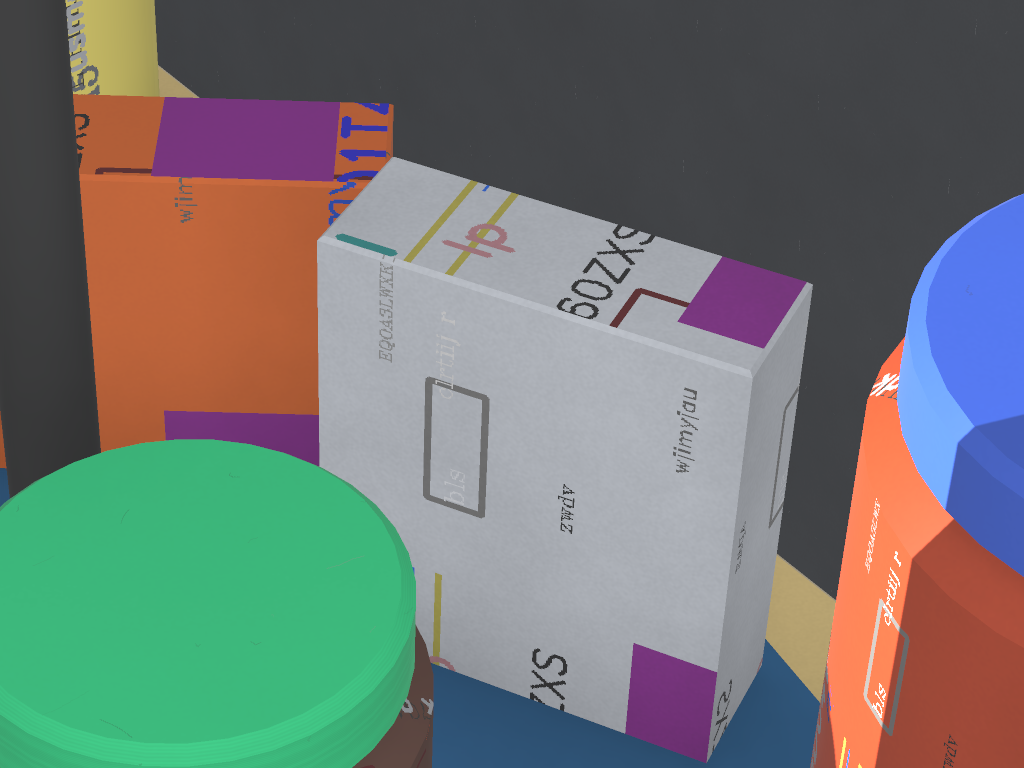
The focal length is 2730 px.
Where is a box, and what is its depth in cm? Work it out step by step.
Position in the image: (565, 443)
Edges: (319, 389), (779, 529)
Size in pixels = sqrt((779 - 319)^2 + (529 - 389)^2) = 481 px
Actual size ≈ 8.2 cm
Distance = focal length * actual size / size in pixels = 2730 * 8.2 / 481 = 46.5 cm
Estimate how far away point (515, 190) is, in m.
1.101
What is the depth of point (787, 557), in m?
1.051
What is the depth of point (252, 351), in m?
0.509
